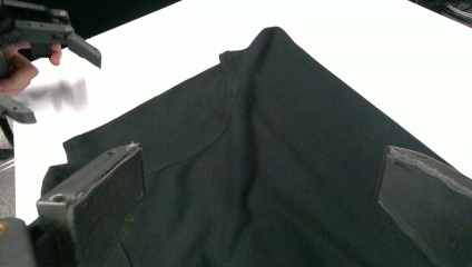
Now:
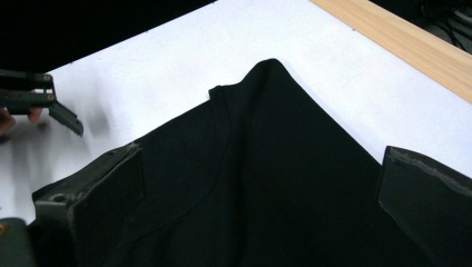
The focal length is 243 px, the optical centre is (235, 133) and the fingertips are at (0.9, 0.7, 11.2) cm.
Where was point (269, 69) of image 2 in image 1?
[273, 35]
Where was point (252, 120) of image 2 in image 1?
[259, 77]
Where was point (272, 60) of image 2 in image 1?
[275, 28]
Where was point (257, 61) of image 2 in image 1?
[262, 28]
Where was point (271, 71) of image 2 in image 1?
[274, 37]
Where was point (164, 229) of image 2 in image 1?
[184, 163]
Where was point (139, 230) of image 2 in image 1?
[162, 164]
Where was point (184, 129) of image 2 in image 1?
[197, 87]
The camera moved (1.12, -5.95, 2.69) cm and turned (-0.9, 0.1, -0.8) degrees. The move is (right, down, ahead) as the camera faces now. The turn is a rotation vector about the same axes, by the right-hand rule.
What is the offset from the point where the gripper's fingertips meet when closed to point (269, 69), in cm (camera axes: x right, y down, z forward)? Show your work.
Same point in image 1: (273, 35)
Lens distortion: small
Corrected for the turn = (273, 35) rotated by (0.9, -0.1, 0.8) degrees = (274, 31)
Parallax in y = 31 − 69 = -38 px
Pixels from centre = 31 − 133 = -102 px
Depth = (focal length × move down − pixels from centre × move ahead) ÷ parallax = (243 × (-5.95) − (-102) × 2.69) ÷ (-38) = (-1445.85 − (-274.38)) ÷ (-38) = -1171.47 ÷ (-38) = 30.8 cm
Right of the camera = (x − centre x) × depth ÷ focal length = (269 − 235) × 30.8 ÷ 243 = 4.3 cm
Down from the camera = (y − centre y) × depth ÷ focal length = (69 − 133) × 30.8 ÷ 243 = -8.1 cm
Offset = (right, down, depth) − fingertips = (4.3, -8.1, 30.8) − (0.9, 0.7, 11.2) = (3.4, -8.8, 19.6) cm
Would the fingertips close on that exact spot? no
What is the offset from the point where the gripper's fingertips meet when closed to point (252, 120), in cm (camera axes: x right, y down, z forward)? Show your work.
Same point in image 1: (259, 77)
Lens distortion: small
Corrected for the turn = (259, 77) rotated by (0.9, -0.1, 0.8) degrees = (259, 73)
Parallax in y = 73 − 120 = -47 px
Pixels from centre = 73 − 133 = -60 px
Depth = (focal length × move down − pixels from centre × move ahead) ÷ parallax = (243 × (-5.95) − (-60) × 2.69) ÷ (-47) = (-1445.85 − (-161.4)) ÷ (-47) = -1284.45 ÷ (-47) = 27.3 cm
Right of the camera = (x − centre x) × depth ÷ focal length = (252 − 235) × 27.3 ÷ 243 = 1.9 cm
Down from the camera = (y − centre y) × depth ÷ focal length = (120 − 133) × 27.3 ÷ 243 = -1.5 cm
Offset = (right, down, depth) − fingertips = (1.9, -1.5, 27.3) − (0.9, 0.7, 11.2) = (1.0, -2.2, 16.1) cm
Would the fingertips close on that exact spot? no
